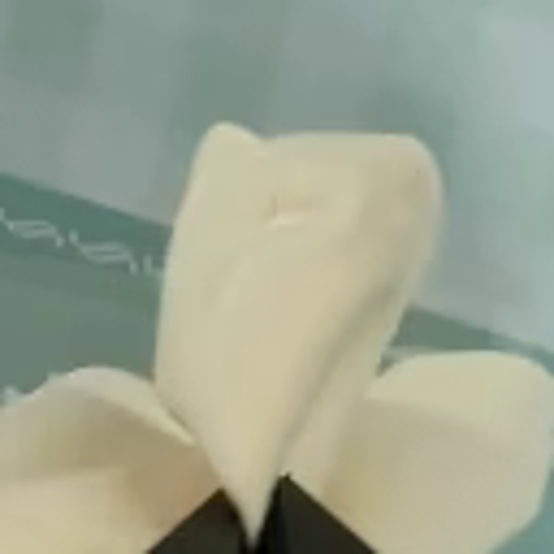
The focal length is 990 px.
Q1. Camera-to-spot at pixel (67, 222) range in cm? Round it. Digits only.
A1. 45

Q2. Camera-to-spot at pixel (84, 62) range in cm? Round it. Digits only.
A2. 45

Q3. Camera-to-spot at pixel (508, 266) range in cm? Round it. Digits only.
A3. 42

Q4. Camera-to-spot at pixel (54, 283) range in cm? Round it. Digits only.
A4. 46

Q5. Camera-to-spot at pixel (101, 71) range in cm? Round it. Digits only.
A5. 45

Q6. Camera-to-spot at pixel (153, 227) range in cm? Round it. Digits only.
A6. 45

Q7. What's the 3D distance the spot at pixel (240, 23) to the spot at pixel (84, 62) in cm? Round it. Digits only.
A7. 7

